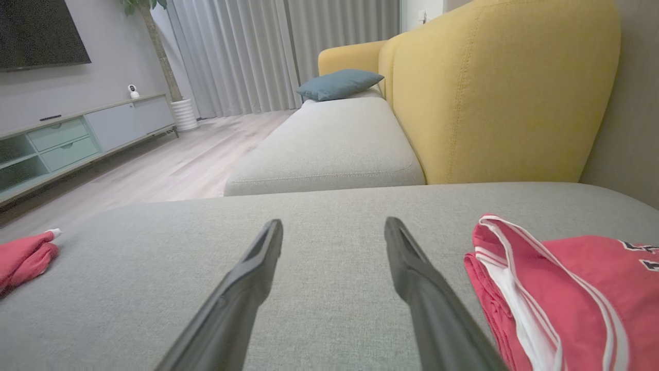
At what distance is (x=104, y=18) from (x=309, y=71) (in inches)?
88.37

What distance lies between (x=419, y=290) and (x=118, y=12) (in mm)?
3922

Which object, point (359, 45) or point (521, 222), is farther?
point (359, 45)

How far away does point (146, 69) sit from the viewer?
2.88 metres

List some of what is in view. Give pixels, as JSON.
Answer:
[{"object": "wall-mounted screen", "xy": [41, 34]}]

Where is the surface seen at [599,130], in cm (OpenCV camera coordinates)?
(53.8, -15.3, 48.0)

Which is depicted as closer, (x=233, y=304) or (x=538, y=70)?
(x=233, y=304)

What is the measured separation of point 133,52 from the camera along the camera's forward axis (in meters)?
2.72

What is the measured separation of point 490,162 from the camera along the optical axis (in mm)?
520

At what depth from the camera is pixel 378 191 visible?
46.1 cm

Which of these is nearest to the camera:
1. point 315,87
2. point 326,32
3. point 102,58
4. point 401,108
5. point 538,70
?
point 538,70

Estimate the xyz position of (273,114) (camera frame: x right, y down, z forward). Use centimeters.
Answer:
(-78.7, -127.1, 350.6)

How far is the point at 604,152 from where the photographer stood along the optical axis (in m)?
0.48

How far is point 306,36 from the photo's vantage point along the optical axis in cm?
324.6

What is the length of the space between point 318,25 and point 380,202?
3.59 meters

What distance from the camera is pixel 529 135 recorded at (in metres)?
0.48

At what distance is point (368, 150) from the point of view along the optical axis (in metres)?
0.70

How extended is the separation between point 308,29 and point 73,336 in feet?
12.46
